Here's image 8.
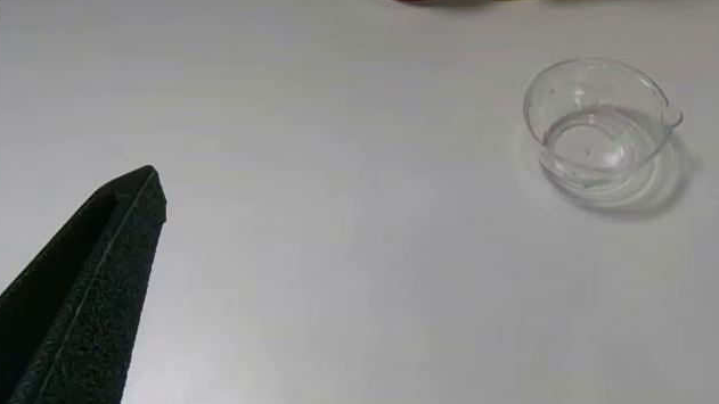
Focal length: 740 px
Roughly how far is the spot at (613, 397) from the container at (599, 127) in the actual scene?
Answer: 0.180 meters
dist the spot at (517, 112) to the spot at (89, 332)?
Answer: 0.427 meters
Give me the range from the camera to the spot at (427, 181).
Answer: 0.465 meters
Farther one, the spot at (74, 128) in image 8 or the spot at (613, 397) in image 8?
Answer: The spot at (74, 128) in image 8
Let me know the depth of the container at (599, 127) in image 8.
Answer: 0.471 meters
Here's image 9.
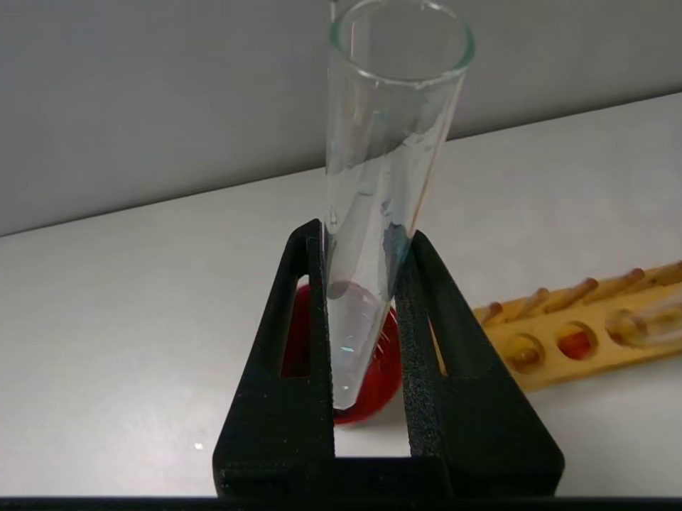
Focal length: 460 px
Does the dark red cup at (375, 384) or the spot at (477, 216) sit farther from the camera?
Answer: The spot at (477, 216)
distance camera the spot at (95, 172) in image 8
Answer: 0.498 meters
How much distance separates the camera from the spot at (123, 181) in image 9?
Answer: 0.374 meters
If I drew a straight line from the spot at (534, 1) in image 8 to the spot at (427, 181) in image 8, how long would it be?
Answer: 0.179 meters
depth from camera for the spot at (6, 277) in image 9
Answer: 0.379 meters
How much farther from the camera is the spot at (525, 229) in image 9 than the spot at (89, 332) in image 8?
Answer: 0.283 meters
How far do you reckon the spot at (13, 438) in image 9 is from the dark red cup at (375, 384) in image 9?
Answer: 0.279 meters
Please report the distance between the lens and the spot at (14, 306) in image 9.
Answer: 0.368 meters
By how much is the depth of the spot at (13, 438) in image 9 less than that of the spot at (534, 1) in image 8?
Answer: 0.213 meters
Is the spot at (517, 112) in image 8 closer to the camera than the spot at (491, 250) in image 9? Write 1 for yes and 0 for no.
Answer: 0
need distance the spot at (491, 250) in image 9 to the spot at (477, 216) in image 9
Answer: 0.031 meters
